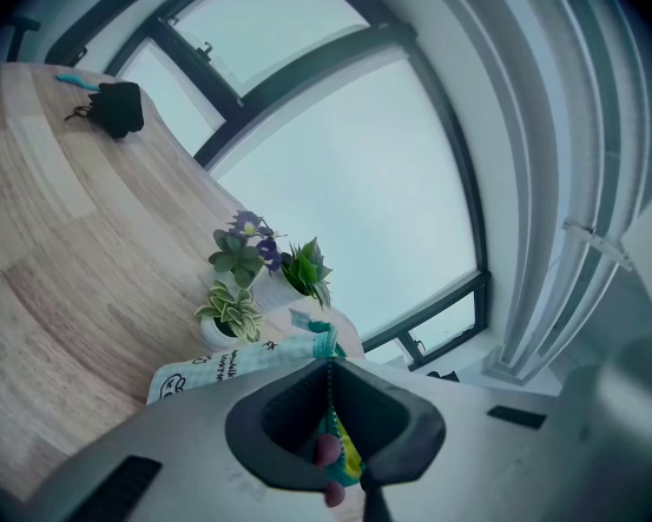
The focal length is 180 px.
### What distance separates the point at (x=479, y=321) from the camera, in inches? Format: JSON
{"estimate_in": 58.5}

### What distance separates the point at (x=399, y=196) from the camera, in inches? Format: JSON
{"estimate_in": 35.9}

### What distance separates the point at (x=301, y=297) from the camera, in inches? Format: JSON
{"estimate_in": 13.4}

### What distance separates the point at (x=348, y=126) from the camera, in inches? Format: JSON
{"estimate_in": 28.4}

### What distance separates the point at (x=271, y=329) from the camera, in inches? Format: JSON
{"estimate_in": 13.5}

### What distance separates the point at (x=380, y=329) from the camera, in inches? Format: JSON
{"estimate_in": 55.5}

